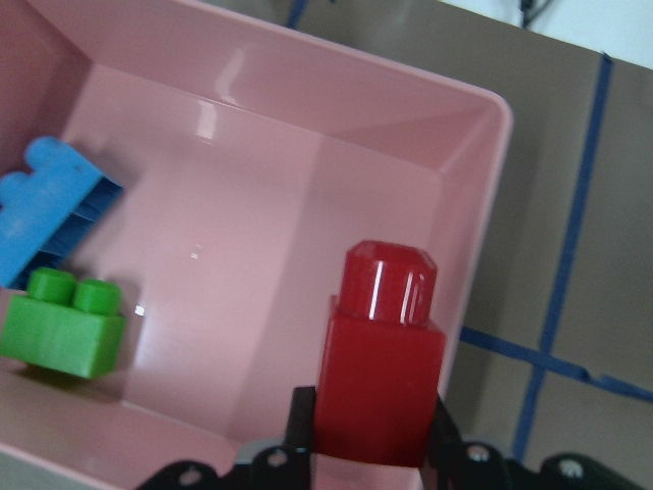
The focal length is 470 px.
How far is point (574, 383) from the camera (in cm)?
32.3
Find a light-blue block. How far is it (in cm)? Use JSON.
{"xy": [53, 204], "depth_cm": 30.3}
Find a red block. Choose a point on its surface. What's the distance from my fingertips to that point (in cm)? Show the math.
Where the fingertips would meet: pixel (364, 419), depth ≈ 16.0 cm
Red block: pixel (378, 388), depth ≈ 12.8 cm
Ahead = object depth - fingertip depth = 12.8 - 16.0 = -3.2 cm
Right of the fingertips ≈ 0.2 cm
Down from the fingertips ≈ -2.0 cm
Distance = √(ahead² + right² + down²) = √((-3.2)² + 0.2² + (-2.0)²) = 3.8 cm
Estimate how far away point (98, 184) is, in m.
0.320
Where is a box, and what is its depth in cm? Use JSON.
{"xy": [266, 147], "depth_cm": 34.6}
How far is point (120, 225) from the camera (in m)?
0.336
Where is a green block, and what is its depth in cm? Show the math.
Location: (64, 327)
Edges: (53, 368), (75, 280)
Apparent size = √((75 - 53)² + (368 - 280)²) = 91 px
Physical size ≈ 5.7 cm
Depth = focal length · physical size / apparent size = 470 · 5.7 / 91 = 29.4 cm
